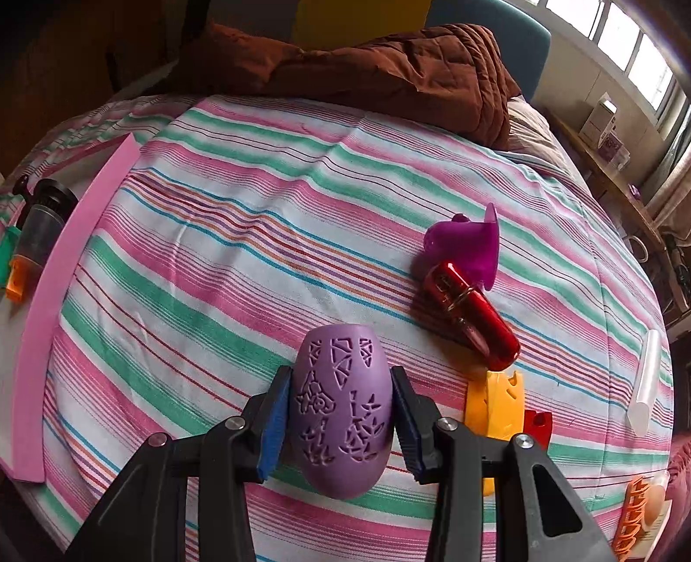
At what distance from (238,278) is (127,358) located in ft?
0.267

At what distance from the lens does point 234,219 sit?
16.3 centimetres

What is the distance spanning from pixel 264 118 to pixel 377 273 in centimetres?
21.2

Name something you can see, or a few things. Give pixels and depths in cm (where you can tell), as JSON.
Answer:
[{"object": "magenta funnel", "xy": [468, 240], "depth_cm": 14.3}, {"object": "white tube", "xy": [646, 380]}, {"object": "red capsule", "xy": [475, 312], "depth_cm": 13.3}, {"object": "purple egg-shaped shell", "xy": [341, 389], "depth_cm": 9.2}]

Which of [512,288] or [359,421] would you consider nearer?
[359,421]

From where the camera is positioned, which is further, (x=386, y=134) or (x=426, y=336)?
(x=386, y=134)

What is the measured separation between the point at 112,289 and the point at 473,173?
318 mm

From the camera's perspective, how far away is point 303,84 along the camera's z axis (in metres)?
0.249

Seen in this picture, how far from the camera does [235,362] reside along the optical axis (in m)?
0.119

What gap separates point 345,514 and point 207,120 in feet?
1.134

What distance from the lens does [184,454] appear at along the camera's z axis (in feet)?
0.191

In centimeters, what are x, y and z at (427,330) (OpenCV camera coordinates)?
(4.7, 2.8, 14.5)

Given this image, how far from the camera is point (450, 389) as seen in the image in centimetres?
12.9

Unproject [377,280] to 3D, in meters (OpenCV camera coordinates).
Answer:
(0.019, 0.000, 0.158)

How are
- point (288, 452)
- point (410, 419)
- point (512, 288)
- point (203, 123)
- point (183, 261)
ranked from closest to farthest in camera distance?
point (410, 419) < point (288, 452) < point (183, 261) < point (512, 288) < point (203, 123)

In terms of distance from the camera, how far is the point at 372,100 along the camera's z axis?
0.853 feet

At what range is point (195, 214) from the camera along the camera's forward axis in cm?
16.2

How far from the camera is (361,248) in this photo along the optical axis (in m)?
0.167
